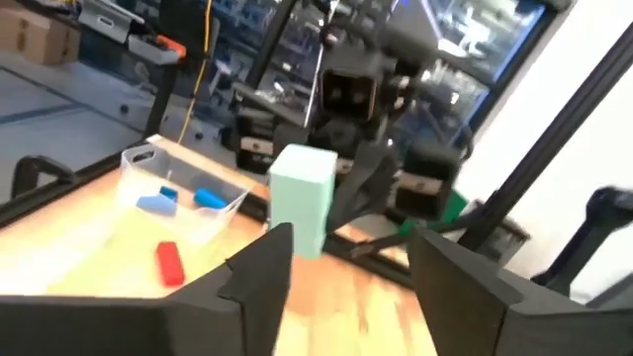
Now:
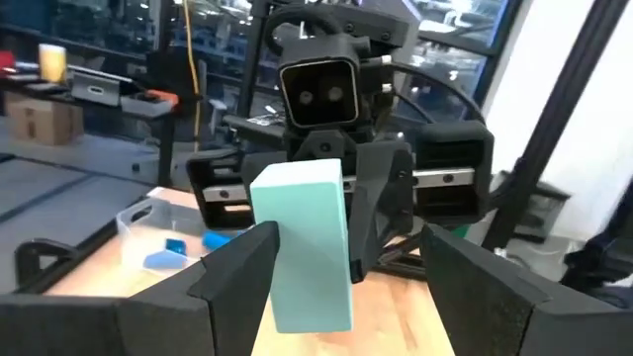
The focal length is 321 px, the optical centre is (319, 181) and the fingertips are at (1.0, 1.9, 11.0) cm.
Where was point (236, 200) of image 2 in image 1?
[263, 153]
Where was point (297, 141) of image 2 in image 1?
[319, 124]
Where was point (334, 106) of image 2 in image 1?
[355, 106]
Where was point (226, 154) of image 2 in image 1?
[265, 118]
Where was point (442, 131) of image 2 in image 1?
[428, 152]
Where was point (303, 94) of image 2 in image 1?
[335, 89]
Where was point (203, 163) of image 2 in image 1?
[247, 119]
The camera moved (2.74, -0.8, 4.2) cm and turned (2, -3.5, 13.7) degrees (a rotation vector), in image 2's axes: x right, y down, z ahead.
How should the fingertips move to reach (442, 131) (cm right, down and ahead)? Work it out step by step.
Match in image 1: (428, 152)
Lens distortion: small
With the camera's turn undone = (428, 152) rotated by (-2, 3.5, -13.7) degrees = (441, 135)
Disparity in y = 135 - 131 = 4 px, too small to triangulate
Depth by eye ≈ 19.0 cm
Right of the camera = (x - centre x) × depth / focal length = (442 - 319) × 19.0 / 321 = 7.3 cm
Down from the camera = (y - centre y) × depth / focal length = (131 - 181) × 19.0 / 321 = -3.0 cm
Offset = (right, down, depth) - fingertips = (7.3, -3.0, 19.0) - (1.0, 1.9, 11.0) = (6.3, -4.9, 8.0) cm
Is that point where the fingertips would close? no
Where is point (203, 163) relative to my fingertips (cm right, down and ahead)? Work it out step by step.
Match in image 1: (247, 119)
Lens distortion: small
With the camera's turn undone = (247, 119) rotated by (-2, 3.5, -13.7) degrees = (256, 147)
Disparity in x = 256 - 203 = 53 px
Pixels from centre = 256 - 319 = -63 px
Depth = (focal length × move right - pixels from centre × move ahead) / disparity = (321 × 2.74 - (-63) × 4.2) / 53 = (879.54 - (-264.6)) / 53 = 1144.14 / 53 = 21.6 cm
Right of the camera = (x - centre x) × depth / focal length = (203 - 319) × 21.6 / 321 = -7.8 cm
Down from the camera = (y - centre y) × depth / focal length = (163 - 181) × 21.6 / 321 = -1.2 cm
Offset = (right, down, depth) - fingertips = (-7.8, -1.2, 21.6) - (1.0, 1.9, 11.0) = (-8.8, -3.1, 10.6) cm
Is that point where the fingertips would close? no
